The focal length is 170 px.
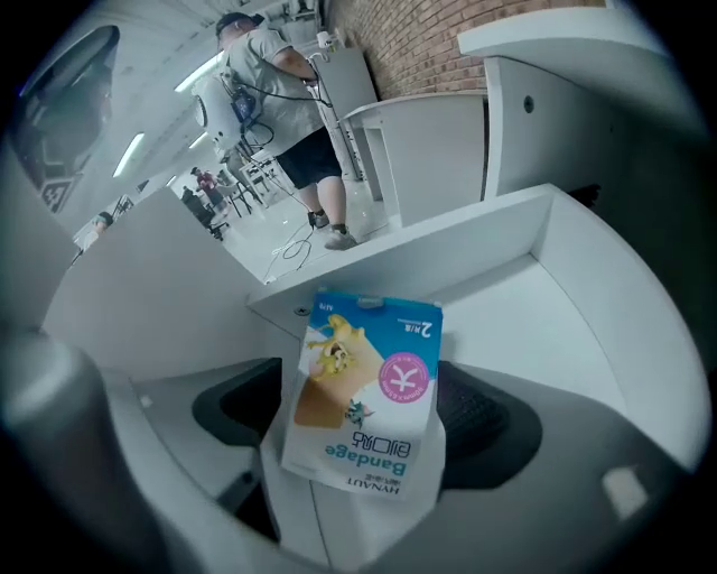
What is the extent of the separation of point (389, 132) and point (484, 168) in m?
0.514

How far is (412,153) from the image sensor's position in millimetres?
554

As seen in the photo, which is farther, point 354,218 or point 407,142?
point 354,218

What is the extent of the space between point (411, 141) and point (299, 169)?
2.227 feet

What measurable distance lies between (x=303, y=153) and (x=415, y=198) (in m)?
0.682

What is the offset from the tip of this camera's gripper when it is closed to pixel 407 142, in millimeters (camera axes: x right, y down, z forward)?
(194, -585, 417)

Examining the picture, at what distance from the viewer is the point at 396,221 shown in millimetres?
1214

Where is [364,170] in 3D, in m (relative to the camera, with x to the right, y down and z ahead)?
(0.056, -0.949, 1.285)

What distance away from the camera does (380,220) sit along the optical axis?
1307 mm

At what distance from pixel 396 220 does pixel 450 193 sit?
21.32 inches

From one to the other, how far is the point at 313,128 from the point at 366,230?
772 mm

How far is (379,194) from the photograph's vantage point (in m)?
1.465

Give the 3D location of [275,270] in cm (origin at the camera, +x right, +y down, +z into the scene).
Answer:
(-72.3, -10.7, 139.2)

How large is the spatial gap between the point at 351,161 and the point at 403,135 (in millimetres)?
1765

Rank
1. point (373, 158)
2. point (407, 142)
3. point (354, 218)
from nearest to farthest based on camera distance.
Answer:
point (407, 142)
point (373, 158)
point (354, 218)

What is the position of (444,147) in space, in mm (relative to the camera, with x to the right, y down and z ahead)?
(352, -554, 539)

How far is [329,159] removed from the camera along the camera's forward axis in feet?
2.864

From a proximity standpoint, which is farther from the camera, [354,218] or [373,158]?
[354,218]

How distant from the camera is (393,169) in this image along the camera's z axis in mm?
603

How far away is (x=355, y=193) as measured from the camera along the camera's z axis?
1822mm

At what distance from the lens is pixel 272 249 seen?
1.642m

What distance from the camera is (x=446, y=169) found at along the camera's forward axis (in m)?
0.613

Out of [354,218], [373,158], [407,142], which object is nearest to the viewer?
[407,142]

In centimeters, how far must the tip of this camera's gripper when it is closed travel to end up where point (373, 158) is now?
103.8
